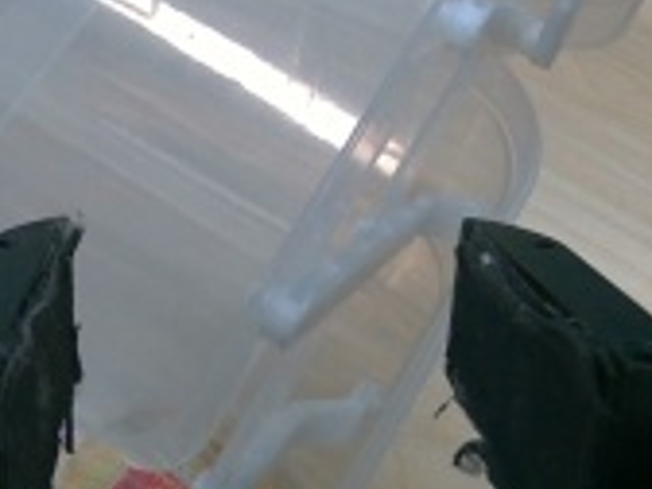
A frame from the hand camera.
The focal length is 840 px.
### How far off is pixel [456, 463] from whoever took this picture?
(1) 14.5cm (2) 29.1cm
2

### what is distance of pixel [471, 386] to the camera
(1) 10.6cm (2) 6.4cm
1

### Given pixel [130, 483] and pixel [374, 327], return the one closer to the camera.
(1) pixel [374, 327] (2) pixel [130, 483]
2

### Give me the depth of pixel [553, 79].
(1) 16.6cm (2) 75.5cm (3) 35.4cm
3

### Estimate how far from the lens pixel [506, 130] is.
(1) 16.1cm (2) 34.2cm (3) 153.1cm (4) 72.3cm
2

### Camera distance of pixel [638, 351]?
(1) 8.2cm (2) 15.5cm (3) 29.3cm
1

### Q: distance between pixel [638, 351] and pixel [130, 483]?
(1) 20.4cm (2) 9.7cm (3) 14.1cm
1

